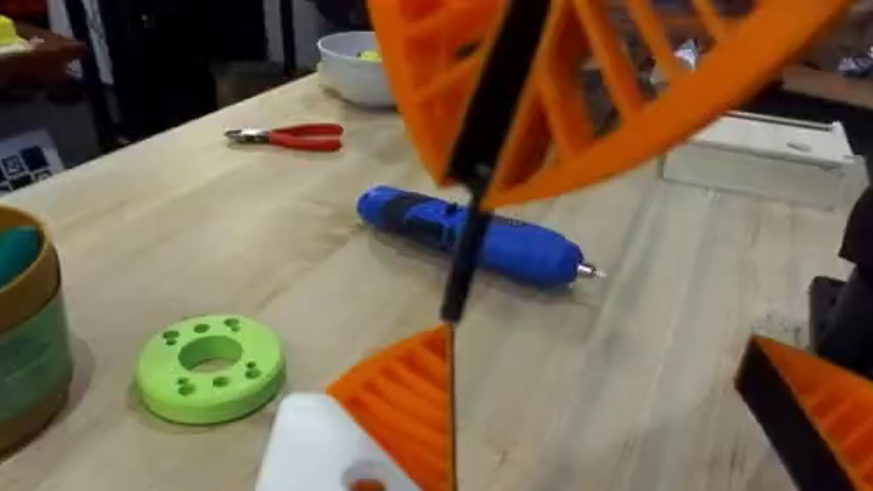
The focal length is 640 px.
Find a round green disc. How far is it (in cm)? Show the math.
Location: (173, 377)
Opposite edges: (134, 370), (286, 370)
Size in pixels = 286 - 134 = 152 px
Actual size ~ 8.8 cm
Depth = focal length * actual size / size in pixels = 640 * 8.8 / 152 = 37.1 cm
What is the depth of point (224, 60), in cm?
247.6
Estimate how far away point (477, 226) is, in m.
0.112
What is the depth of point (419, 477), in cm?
14.3
